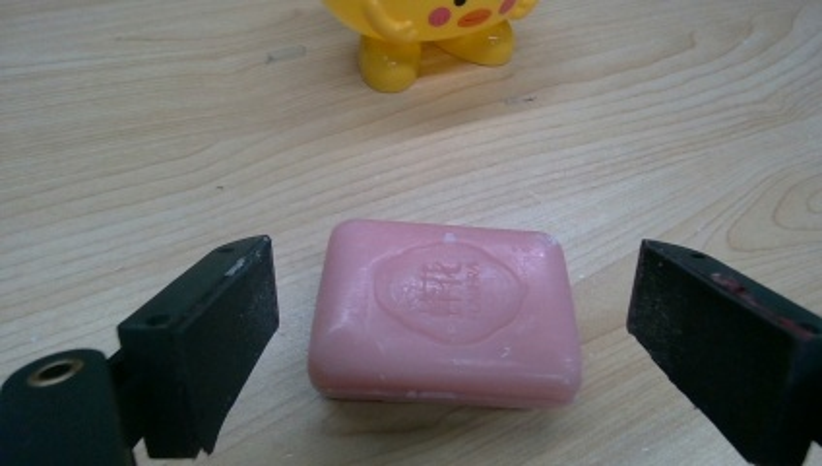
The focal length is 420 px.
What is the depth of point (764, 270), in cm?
17.1
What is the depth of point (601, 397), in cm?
13.8
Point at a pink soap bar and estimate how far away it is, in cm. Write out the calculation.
Location: (446, 325)
Edge pixels: (317, 307), (574, 321)
Apparent size = sqrt((574 - 317)^2 + (321 - 307)^2) = 257 px
Real size ≈ 7.5 cm
Distance = focal length * real size / apparent size = 420 * 7.5 / 257 = 12.3 cm
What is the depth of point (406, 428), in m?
0.13
